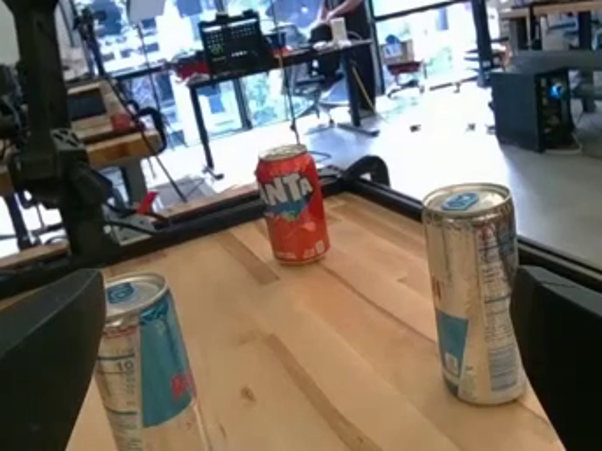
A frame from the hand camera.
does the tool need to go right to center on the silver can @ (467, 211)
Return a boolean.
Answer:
true
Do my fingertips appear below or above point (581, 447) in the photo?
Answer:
In the photo, the fingertips are above point (581, 447).
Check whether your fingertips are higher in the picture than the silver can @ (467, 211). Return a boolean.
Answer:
False.
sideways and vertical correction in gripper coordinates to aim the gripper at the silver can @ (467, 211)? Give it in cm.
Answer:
The gripper should go 10.4 centimeters to the right and 6.1 centimeters down.
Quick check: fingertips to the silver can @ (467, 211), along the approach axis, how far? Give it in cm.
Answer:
About 20.8 centimeters, forward only.
